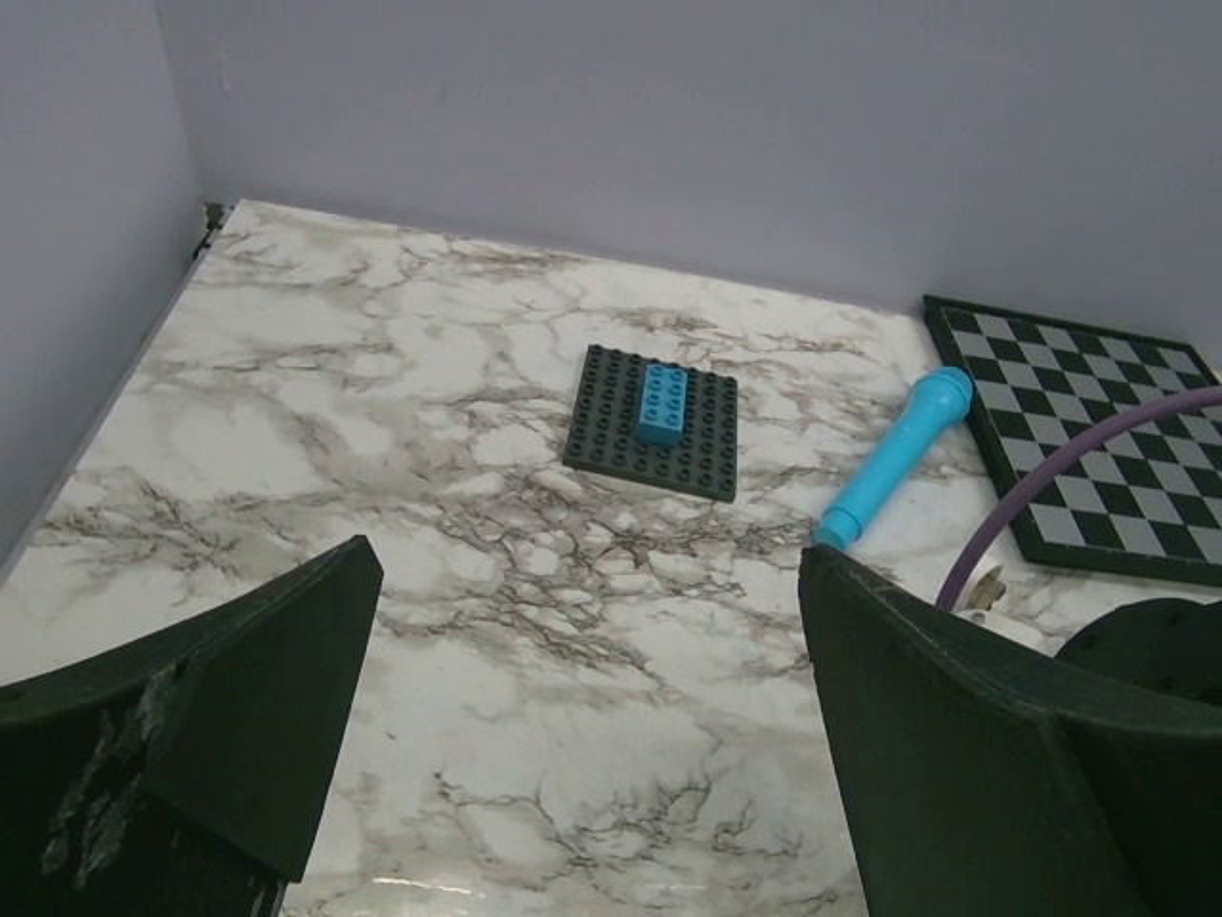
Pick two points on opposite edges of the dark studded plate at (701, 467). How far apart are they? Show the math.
Actual span ≈ 12.6 cm
Edges: (575, 404), (735, 440)
Apparent span = √((735 - 575)² + (440 - 404)²) = 164 px
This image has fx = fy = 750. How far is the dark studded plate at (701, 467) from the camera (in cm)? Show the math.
Depth = focal length · actual span / apparent span = 750 · 12.6 / 164 = 57.6 cm
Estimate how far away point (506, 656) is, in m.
0.436
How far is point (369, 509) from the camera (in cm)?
48.2
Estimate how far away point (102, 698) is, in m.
0.075
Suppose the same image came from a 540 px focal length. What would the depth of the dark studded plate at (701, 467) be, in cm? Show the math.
Depth = focal length · actual span / apparent span = 540 · 12.6 / 164 = 41.5 cm
